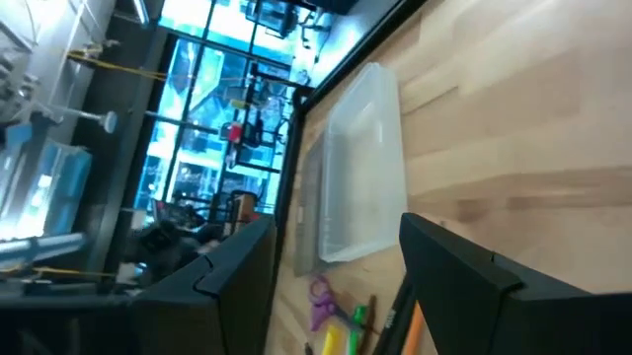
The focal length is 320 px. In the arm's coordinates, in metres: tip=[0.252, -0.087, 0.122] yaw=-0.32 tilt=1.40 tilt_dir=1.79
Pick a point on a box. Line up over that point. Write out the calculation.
Box: at (365, 169)
Where the gripper would land: (625, 277)
Gap right in the picture ≈ -0.192 m
Gap up in the picture ≈ 0.203 m
Picture right, in the arm's axes = (cos(yaw), sin(yaw)) = (cos(-0.32), sin(-0.32)) = (0.949, -0.315)
Picture up, in the arm's axes = (-sin(yaw), cos(yaw)) = (0.315, 0.949)
Move = gap right · picture right + gap up · picture up = -0.192 · (0.949, -0.315) + 0.203 · (0.315, 0.949) = (-0.118, 0.253) m
Target = tip + move = (0.252, -0.087) + (-0.118, 0.253) = (0.134, 0.166) m
Length of the move = √((-0.118)² + 0.253²) = 0.279 m
Already lined up (within 0.02 m)? 0.279 ≥ 0.02, so no
